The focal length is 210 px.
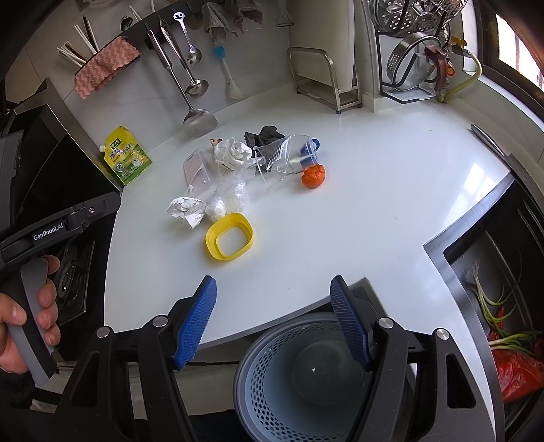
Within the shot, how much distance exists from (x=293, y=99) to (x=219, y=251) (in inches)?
20.03

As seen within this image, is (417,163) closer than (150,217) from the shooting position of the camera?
Yes

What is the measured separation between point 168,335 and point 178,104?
641 mm

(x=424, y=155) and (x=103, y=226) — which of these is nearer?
(x=424, y=155)

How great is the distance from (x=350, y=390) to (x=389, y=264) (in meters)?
0.354

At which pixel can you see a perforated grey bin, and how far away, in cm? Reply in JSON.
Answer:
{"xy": [282, 374], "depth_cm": 41.2}

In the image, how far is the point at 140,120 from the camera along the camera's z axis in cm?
47.3

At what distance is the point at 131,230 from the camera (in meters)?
0.421

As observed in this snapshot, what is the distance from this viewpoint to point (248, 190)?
1.212ft

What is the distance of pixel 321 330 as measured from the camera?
0.355 metres

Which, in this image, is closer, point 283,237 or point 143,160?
point 283,237

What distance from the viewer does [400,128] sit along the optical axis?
1.188ft

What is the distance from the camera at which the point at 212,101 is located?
0.521 metres

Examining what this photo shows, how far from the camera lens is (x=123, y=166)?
0.524 metres

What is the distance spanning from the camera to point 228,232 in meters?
0.330

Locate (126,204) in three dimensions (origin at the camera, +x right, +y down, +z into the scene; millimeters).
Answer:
(-428, -81, 498)

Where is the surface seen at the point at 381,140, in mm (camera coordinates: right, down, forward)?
(218, -184, 353)

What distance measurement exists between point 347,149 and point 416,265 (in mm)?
248

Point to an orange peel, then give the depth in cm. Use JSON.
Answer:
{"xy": [313, 176], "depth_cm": 30.9}
